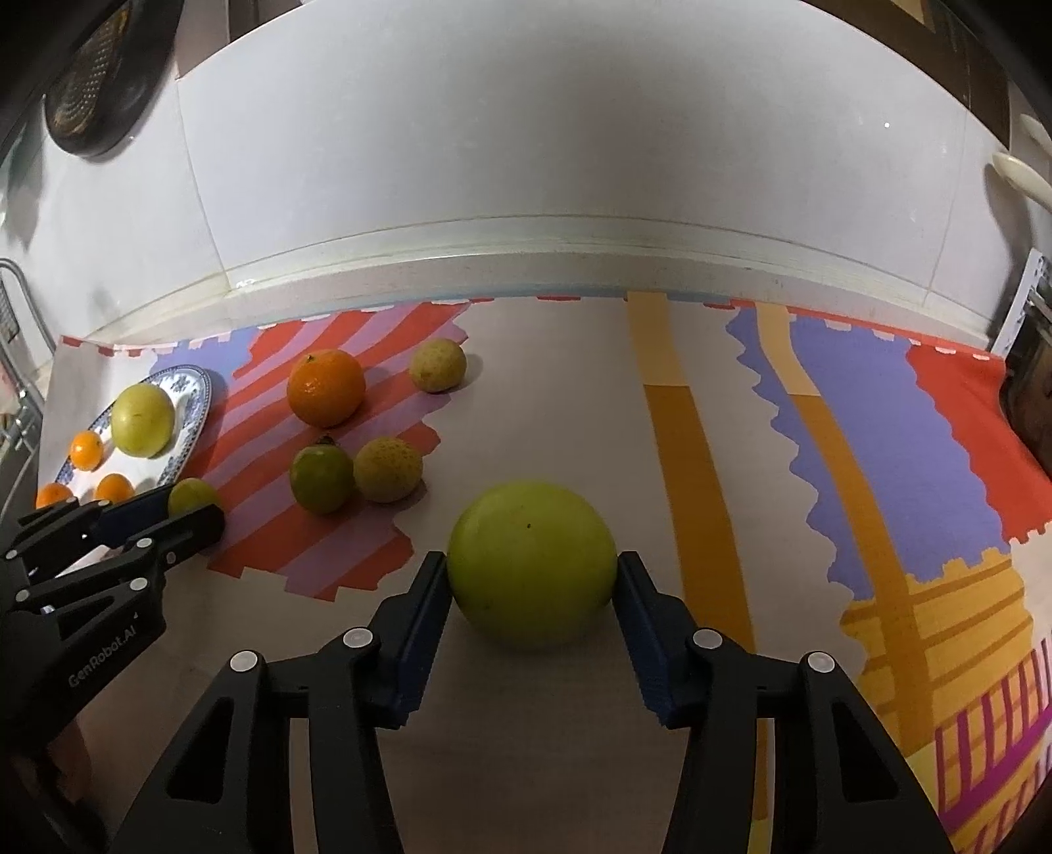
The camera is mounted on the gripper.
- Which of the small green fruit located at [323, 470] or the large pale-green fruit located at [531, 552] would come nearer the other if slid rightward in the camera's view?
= the small green fruit
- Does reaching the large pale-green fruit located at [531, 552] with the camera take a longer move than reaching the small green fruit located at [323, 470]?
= no
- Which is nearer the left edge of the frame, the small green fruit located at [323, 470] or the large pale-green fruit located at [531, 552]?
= the small green fruit
